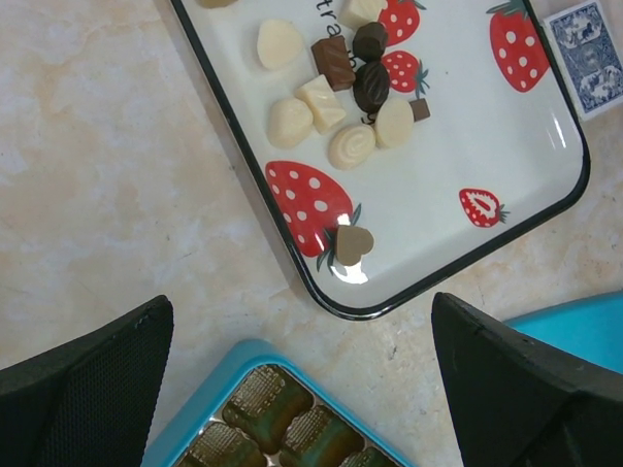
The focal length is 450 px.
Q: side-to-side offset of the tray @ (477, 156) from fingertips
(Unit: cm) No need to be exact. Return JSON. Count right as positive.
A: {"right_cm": 14}
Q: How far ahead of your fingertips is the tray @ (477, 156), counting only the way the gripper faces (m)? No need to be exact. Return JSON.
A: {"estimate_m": 0.20}
